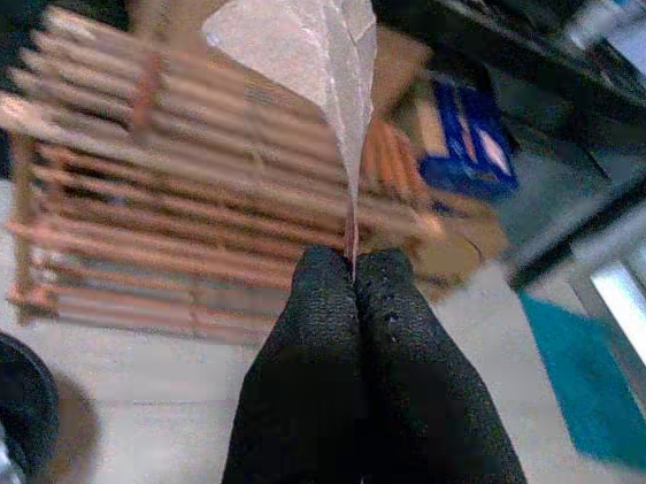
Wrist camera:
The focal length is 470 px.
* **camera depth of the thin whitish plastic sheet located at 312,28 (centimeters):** 10.8
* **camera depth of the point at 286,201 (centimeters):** 58.6
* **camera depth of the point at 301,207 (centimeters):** 59.9
